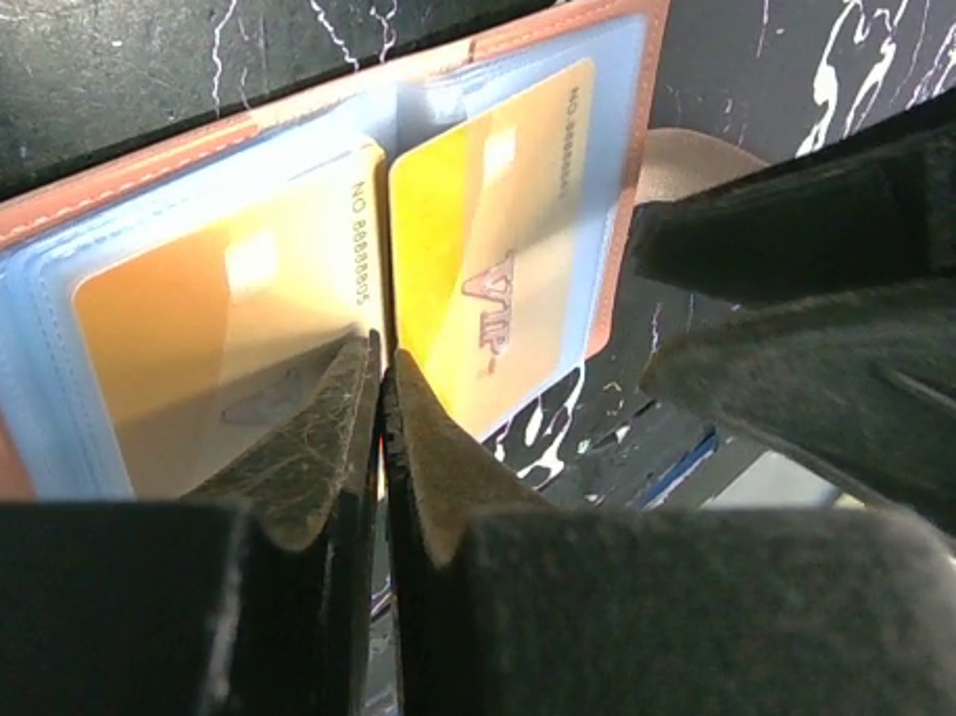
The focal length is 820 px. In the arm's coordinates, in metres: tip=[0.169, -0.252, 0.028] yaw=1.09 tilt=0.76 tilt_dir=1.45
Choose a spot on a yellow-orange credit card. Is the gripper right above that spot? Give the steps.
Yellow-orange credit card: at (485, 199)
Where the gripper would land: (331, 323)
Gap right in the picture ≈ 0.030 m
Gap up in the picture ≈ 0.020 m
Picture right, in the arm's axes = (cos(yaw), sin(yaw)) = (cos(1.09), sin(1.09)) = (0.462, 0.887)
Picture up, in the arm's axes = (-sin(yaw), cos(yaw)) = (-0.887, 0.462)
Move = gap right × picture right + gap up × picture up = 0.030 × (0.462, 0.887) + 0.020 × (-0.887, 0.462) = (-0.004, 0.036) m
New position = tip + move = (0.169, -0.252) + (-0.004, 0.036) = (0.165, -0.216) m
Distance to move = √((-0.004)² + 0.036²) = 0.036 m
Lined up (within 0.02 m)? 0.036 ≥ 0.02, so no
